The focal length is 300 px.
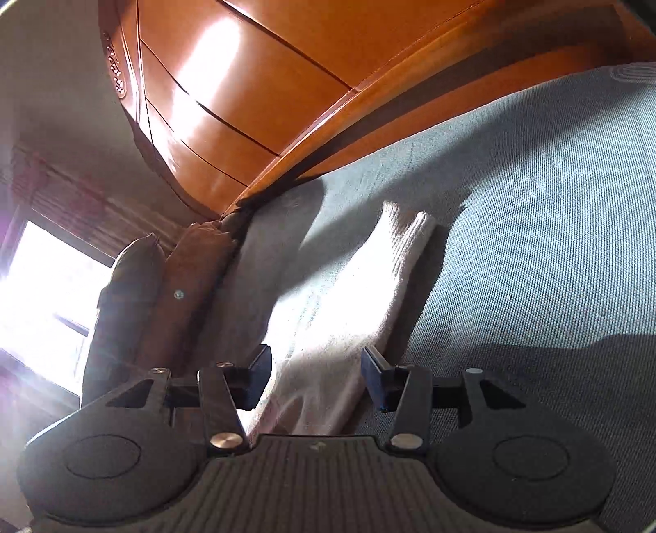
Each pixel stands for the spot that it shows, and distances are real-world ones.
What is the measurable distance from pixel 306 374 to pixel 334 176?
0.29 meters

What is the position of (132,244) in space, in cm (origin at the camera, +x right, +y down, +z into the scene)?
(-59.6, -11.8, 85.0)

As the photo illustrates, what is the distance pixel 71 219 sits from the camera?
1792 mm

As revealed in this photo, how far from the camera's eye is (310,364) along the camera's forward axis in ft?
0.79

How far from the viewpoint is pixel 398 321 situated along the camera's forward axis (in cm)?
18.6

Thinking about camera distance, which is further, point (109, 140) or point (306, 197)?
point (109, 140)

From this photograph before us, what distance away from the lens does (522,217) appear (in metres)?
0.13

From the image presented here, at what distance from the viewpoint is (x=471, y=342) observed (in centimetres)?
13.4

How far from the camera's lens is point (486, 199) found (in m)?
0.16

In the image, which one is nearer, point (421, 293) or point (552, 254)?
point (552, 254)

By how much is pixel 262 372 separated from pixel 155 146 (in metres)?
1.15

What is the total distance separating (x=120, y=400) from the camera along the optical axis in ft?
0.23

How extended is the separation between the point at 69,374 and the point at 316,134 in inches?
119.80

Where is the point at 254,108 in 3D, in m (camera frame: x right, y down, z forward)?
(-0.095, -0.259, 0.400)

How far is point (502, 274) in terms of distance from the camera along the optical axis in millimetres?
133

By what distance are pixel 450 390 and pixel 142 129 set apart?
116.6 cm

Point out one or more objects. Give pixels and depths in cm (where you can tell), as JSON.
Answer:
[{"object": "white cuff", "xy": [361, 295], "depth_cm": 21.8}, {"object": "bright window", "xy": [41, 295]}, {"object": "bed", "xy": [254, 90], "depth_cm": 35.7}]

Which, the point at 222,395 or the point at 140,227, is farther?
the point at 140,227
